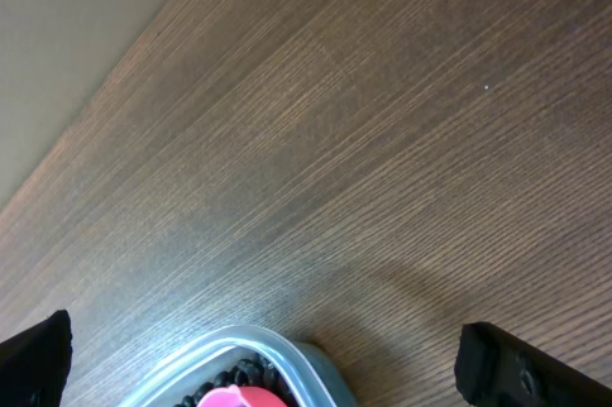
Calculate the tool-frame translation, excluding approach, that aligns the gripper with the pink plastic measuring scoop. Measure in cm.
2.7 cm to the left, 12.5 cm down
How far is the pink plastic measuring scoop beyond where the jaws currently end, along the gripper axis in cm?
Roughly 8.2 cm
